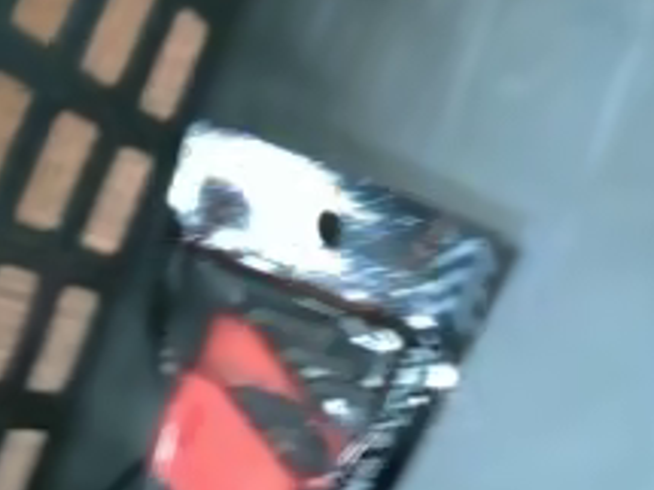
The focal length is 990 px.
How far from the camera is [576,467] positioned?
8.72 inches

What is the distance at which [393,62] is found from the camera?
10.03 inches

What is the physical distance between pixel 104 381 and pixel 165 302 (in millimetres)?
26

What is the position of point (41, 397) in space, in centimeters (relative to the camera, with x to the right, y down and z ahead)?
(-6.9, 3.7, 23.7)

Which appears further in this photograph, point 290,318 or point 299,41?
point 299,41

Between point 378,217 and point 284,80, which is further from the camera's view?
point 284,80

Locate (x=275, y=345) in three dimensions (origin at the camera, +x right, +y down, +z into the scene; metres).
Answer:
(-0.012, 0.025, 0.240)

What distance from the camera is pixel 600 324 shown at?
22.6cm

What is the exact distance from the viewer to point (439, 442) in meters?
0.231

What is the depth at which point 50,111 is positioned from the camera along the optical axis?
0.707 feet

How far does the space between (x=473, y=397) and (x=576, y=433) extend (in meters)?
0.025

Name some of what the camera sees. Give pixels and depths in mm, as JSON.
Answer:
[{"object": "pouch", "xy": [266, 464], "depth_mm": 235}]

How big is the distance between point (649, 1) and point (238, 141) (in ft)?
0.346

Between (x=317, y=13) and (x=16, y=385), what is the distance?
0.397 ft

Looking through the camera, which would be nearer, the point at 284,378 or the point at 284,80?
the point at 284,378

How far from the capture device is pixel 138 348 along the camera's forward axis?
0.827 ft

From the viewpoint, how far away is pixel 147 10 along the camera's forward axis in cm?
23.1

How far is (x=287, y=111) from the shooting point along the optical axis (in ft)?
0.851
